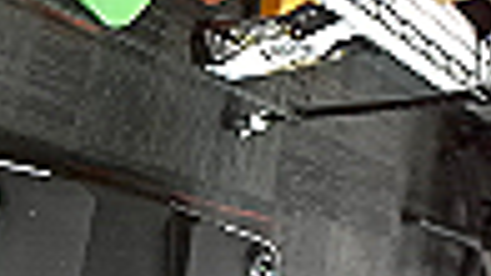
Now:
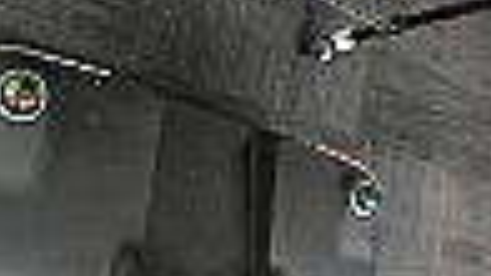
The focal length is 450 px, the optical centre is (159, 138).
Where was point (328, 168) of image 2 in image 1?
[235, 244]
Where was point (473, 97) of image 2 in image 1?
[372, 164]
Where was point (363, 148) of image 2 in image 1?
[275, 211]
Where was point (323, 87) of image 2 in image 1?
[242, 157]
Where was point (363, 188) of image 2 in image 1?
[263, 262]
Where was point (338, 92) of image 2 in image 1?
[255, 162]
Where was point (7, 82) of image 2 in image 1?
out of view
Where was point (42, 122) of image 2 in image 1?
out of view
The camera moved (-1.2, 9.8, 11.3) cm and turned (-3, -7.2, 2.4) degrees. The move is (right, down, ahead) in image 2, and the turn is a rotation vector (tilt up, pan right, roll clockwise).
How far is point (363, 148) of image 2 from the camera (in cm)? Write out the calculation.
Same point in image 1: (275, 211)
Lens distortion: small
With the camera's turn undone = (275, 211) rotated by (3, 7.2, -2.4) degrees = (339, 183)
Parallax in y = 183 - 148 = 35 px
Pixels from centre = 183 - 138 = 45 px
Depth = (focal length × move down - pixels from centre × move ahead) / parallax = (450 × 9.8 - 45 × 11.3) / 35 = (4410 - 508.5) / 35 = 3901.5 / 35 = 111.5 cm
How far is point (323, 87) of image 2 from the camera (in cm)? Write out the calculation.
Same point in image 1: (242, 157)
Lens distortion: small
With the camera's turn undone = (242, 157) rotated by (3, 7.2, -2.4) degrees = (302, 129)
Parallax in y = 129 - 87 = 42 px
Pixels from centre = 129 - 138 = -9 px
Depth = (focal length × move down - pixels from centre × move ahead) / parallax = (450 × 9.8 - (-9) × 11.3) / 42 = (4410 - (-101.7)) / 42 = 4511.7 / 42 = 107.4 cm
